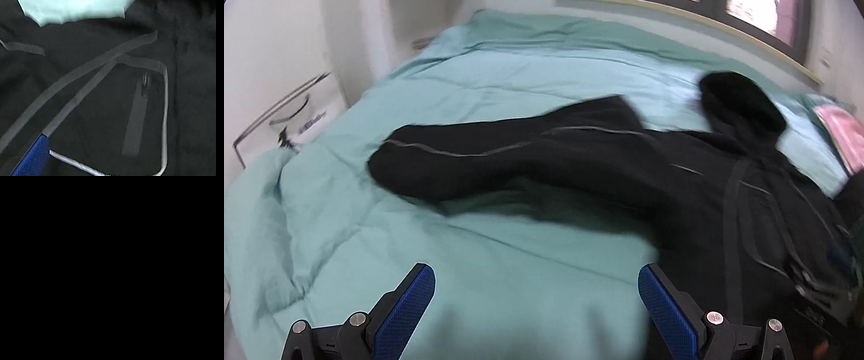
For this image, determine the depth of the large black hooded jacket at x=137, y=88. I need it in centimeters.

23.7 cm

Along the viewing direction, how far away is point x=178, y=34? I need it in centimeters.

32.1 cm

Which one is farther, camera-wise: point x=32, y=83 or point x=76, y=170?

Point x=32, y=83

Estimate depth: point x=122, y=135. I need it in centimeters.

19.0 cm

